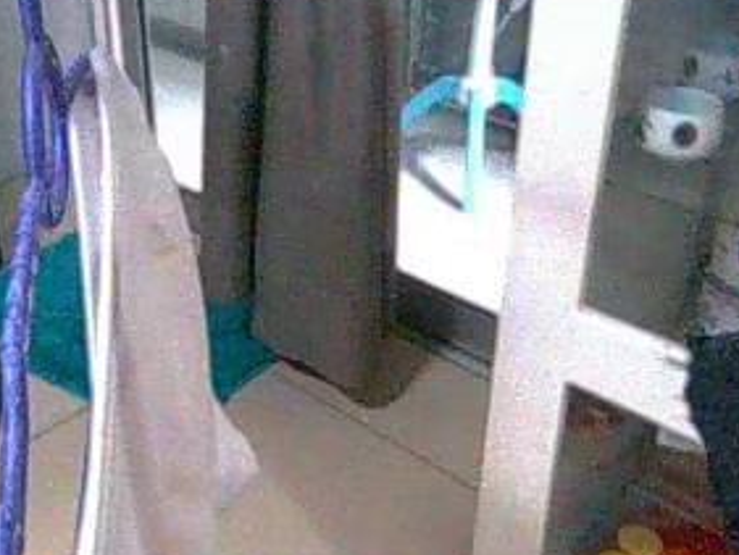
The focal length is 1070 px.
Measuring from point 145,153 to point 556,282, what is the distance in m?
0.474

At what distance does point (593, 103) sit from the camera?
2.259 ft

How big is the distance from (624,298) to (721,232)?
0.096 meters

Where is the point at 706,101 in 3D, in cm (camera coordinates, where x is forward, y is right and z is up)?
(74.0, 22.4, 11.9)

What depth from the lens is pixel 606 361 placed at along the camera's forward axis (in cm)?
76.9

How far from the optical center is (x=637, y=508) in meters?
1.051

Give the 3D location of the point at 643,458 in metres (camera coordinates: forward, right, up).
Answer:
(0.997, 0.243, -0.162)

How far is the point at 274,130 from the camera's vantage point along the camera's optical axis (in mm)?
1165

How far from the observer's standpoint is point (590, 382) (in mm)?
781

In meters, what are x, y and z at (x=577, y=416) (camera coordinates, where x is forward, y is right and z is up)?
(0.835, 0.155, -0.105)

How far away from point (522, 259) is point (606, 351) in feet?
0.281

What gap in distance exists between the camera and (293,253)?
1.238m

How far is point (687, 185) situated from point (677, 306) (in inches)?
4.49

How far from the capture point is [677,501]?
3.375ft

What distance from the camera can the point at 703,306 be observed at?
87.0 cm

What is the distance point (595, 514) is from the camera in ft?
3.158
